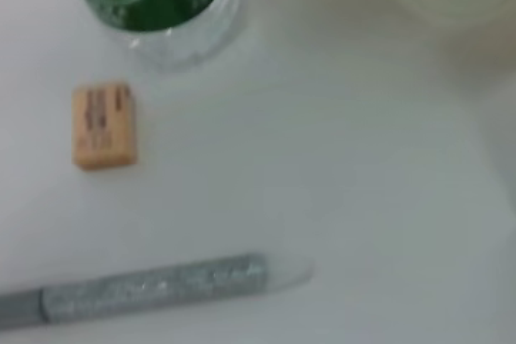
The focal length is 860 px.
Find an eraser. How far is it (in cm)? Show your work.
Position in the image: (103, 107)
Endpoints: (104, 84), (104, 167)
Apparent size = 167 - 84 = 83 px
True size: about 3.4 cm
Depth = focal length * true size / apparent size = 860 * 3.4 / 83 = 35.2 cm
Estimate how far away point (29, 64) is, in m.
0.366
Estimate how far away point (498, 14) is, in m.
0.347
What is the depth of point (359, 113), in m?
0.339
